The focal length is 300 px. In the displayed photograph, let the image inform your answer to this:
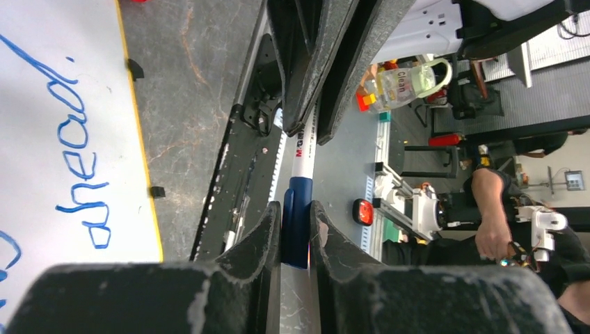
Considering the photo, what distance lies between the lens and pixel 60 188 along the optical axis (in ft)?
0.740

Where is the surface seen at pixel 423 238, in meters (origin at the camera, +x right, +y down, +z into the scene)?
(0.442, 0.251, 1.072)

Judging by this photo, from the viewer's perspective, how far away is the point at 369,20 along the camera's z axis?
121mm

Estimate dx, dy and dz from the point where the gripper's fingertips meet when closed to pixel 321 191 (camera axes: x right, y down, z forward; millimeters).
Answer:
(52, 33, 530)

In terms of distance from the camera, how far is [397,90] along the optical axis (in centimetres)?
87.9

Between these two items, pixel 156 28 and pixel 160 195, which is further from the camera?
pixel 156 28

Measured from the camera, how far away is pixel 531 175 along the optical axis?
4643mm

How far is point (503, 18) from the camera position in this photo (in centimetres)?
35.6

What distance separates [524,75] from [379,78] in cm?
42.2

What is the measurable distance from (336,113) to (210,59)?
416 millimetres

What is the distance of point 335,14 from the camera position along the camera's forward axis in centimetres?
11.7

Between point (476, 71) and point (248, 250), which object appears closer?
point (248, 250)

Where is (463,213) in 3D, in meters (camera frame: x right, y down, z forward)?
(0.548, 0.153, 1.000)

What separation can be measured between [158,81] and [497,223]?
886 millimetres

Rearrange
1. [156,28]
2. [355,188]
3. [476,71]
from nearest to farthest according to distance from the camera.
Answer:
[156,28] < [355,188] < [476,71]

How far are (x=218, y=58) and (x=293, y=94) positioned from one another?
0.412 meters

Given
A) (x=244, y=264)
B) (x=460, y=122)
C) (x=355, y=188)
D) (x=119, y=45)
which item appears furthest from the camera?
(x=460, y=122)

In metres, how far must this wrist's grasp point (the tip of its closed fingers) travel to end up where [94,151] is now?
0.224

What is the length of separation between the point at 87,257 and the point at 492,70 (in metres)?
4.793

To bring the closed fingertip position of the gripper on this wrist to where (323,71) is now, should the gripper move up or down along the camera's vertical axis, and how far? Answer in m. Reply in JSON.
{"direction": "up", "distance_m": 0.059}

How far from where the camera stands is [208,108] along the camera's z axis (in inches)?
18.61

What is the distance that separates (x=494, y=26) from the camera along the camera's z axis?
1.230 ft

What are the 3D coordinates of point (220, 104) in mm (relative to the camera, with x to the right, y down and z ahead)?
(-129, -104, 491)

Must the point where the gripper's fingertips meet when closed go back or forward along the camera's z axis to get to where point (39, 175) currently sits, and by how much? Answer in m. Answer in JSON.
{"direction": "forward", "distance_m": 0.059}

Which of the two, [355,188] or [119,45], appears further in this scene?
[355,188]

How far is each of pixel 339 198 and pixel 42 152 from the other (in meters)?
0.599

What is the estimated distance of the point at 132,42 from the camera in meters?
0.391
